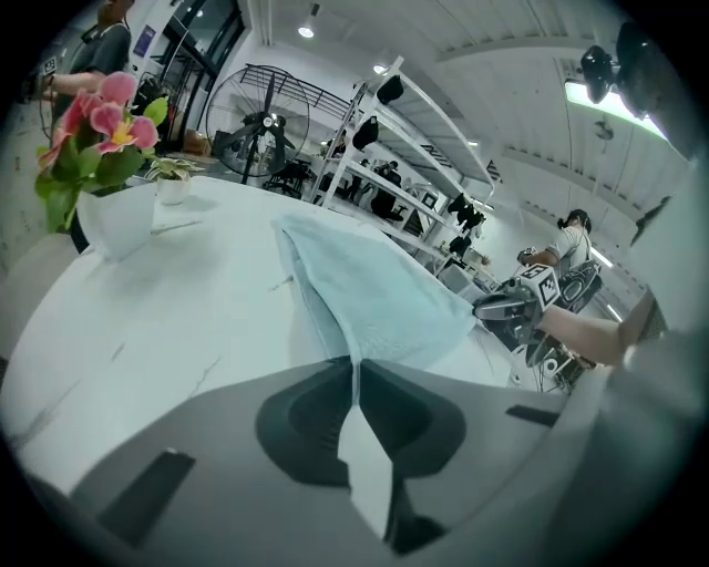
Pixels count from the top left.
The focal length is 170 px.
Need the camera-distance difference: the spot at (434, 194) minus the spot at (300, 247). I need it in m. Format: JSON
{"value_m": 1.46}
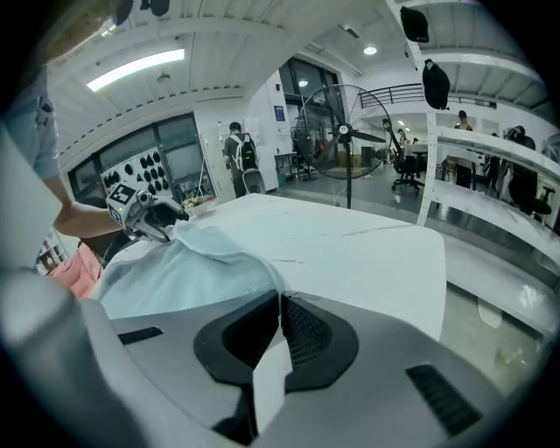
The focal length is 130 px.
Need the camera-distance difference: the spot at (324, 127) minus the cloth at (183, 271). I need it in m. Format: JSON
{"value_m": 3.91}
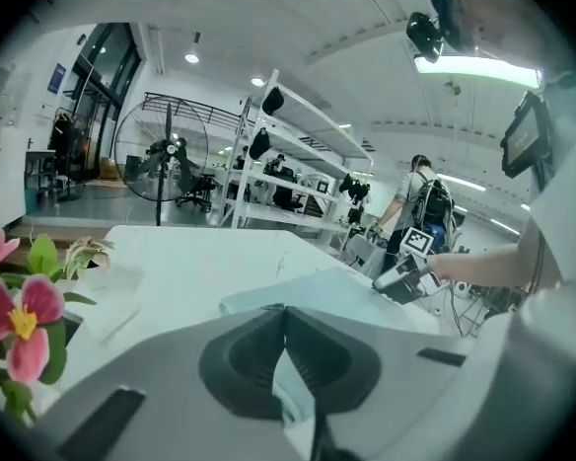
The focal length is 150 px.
Need the camera-distance difference: the spot at (354, 183) minus the towel at (313, 293). I need it in m. Format: JSON
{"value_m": 1.72}
